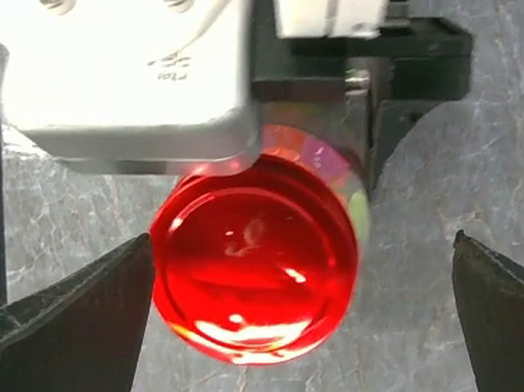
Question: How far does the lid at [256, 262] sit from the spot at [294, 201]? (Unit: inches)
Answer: 0.9 in

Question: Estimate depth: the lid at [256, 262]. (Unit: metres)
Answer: 0.160 m

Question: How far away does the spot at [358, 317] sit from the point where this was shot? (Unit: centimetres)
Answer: 30.4 cm

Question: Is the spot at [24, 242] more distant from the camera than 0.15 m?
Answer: yes

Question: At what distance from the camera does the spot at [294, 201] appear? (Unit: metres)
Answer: 0.153 m

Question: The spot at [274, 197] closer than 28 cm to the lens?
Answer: yes

